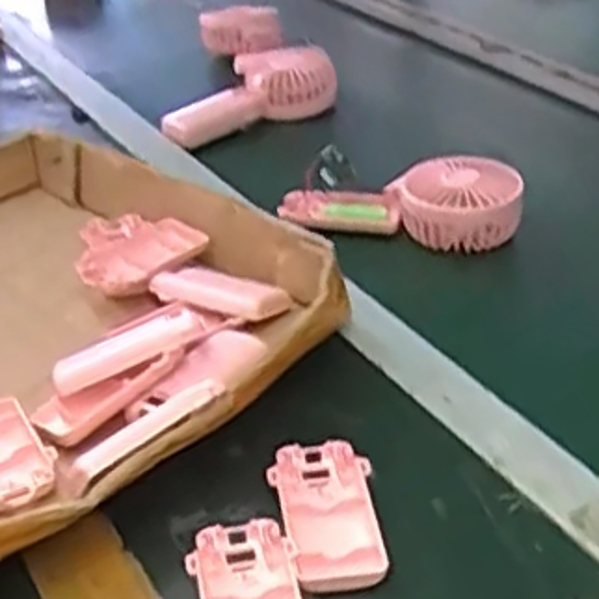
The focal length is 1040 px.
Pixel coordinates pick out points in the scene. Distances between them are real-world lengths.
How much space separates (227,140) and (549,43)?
73.4 cm

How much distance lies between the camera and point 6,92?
117.0 cm

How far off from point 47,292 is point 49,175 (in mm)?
206

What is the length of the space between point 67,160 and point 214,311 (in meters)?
0.28

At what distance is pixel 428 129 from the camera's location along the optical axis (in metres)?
1.24

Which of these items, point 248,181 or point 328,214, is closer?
point 328,214

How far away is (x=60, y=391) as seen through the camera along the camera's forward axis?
1.992 ft

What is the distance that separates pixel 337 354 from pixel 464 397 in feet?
0.30

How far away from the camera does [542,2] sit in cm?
159.3

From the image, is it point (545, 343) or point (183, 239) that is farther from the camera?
point (545, 343)

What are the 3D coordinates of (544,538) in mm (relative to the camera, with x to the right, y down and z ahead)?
(123, 120, 529)

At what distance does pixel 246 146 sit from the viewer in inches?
41.48

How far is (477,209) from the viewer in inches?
30.34

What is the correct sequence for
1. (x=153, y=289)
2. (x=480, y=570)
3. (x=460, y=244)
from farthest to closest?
(x=460, y=244)
(x=153, y=289)
(x=480, y=570)

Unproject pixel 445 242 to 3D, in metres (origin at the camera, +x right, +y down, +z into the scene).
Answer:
(0.110, -0.043, 0.800)

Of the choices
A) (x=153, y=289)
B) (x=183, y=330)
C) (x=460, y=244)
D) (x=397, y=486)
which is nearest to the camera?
(x=397, y=486)

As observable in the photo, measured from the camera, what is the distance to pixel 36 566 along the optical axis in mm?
508

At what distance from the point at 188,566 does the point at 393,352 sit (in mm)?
233

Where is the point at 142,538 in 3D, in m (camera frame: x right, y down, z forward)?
(-0.082, 0.124, 0.537)

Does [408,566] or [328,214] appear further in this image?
[328,214]

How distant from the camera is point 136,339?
612mm

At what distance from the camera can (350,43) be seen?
4.422ft

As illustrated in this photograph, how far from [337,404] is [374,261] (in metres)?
0.23
